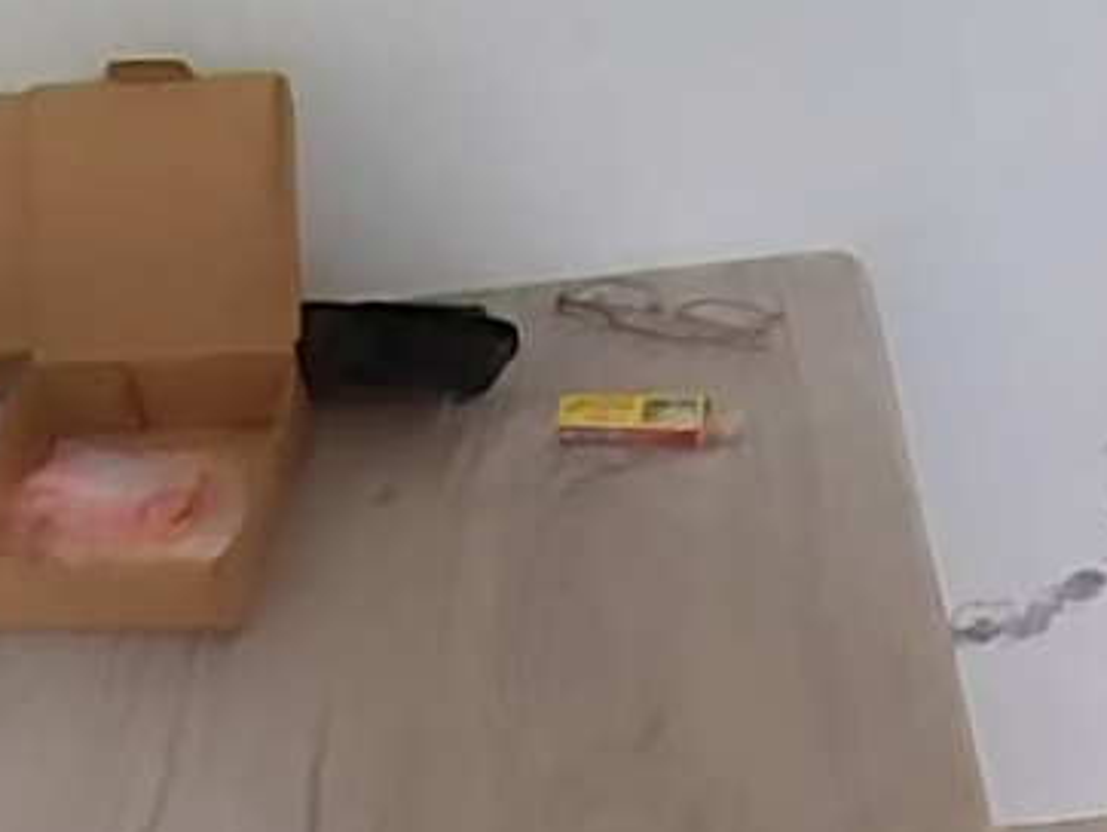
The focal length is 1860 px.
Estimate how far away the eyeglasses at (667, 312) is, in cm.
110.6
